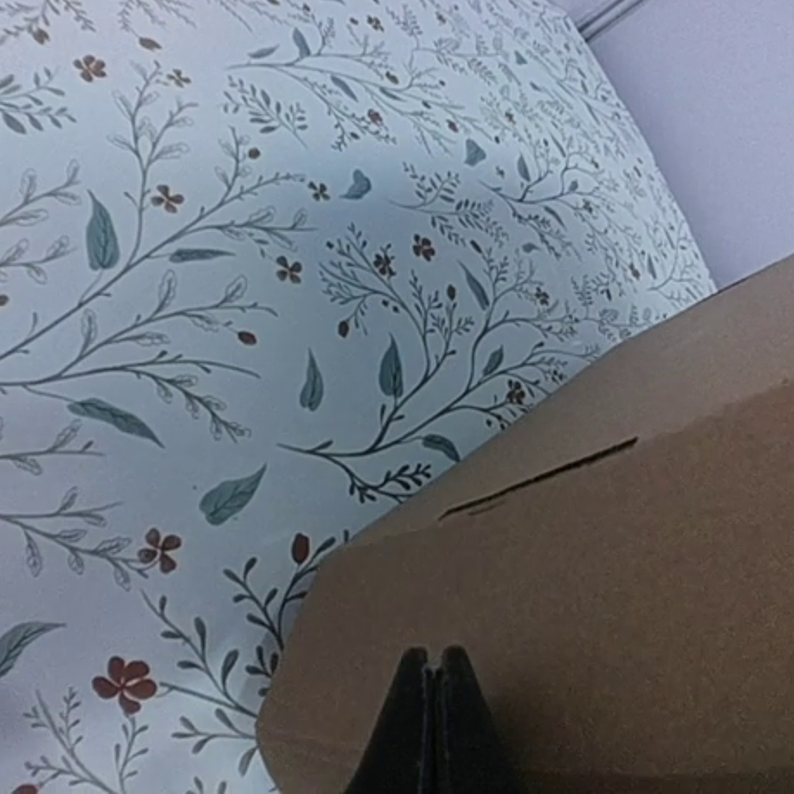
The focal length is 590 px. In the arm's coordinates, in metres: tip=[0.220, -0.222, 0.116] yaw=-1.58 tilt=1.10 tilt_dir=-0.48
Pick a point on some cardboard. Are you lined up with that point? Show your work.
Cardboard: pixel (742, 668)
Going straight down, the gripper lands at: (199, 653)
Error right in the picture ≈ 0.009 m
Error up in the picture ≈ -0.002 m
Picture right, in the arm's axes = (cos(yaw), sin(yaw)) = (cos(-1.58), sin(-1.58)) = (-0.009, -1.000)
Picture up, in the arm's axes = (-sin(yaw), cos(yaw)) = (1.000, -0.009)
Move = error right × picture right + error up × picture up = 0.009 × (-0.009, -1.000) + (-0.002) × (1.000, -0.009) = (-0.002, -0.009) m
Goal = tip + move = (0.220, -0.222) + (-0.002, -0.009) = (0.218, -0.231) m
Distance to move = √((-0.002)² + (-0.009)²) = 0.009 m
Lined up (within 0.02 m)? 0.009 < 0.02, so yes
